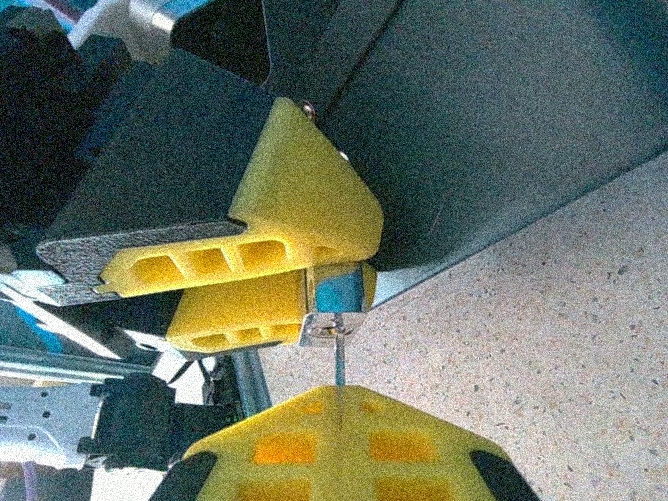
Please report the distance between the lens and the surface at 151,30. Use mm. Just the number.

128

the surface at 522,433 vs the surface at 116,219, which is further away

surface at 522,433

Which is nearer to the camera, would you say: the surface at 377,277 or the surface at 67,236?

surface at 67,236

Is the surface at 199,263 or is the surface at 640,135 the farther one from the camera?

surface at 199,263

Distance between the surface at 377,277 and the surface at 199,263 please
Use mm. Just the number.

58

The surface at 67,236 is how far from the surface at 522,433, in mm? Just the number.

234

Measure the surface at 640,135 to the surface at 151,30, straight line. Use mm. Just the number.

135

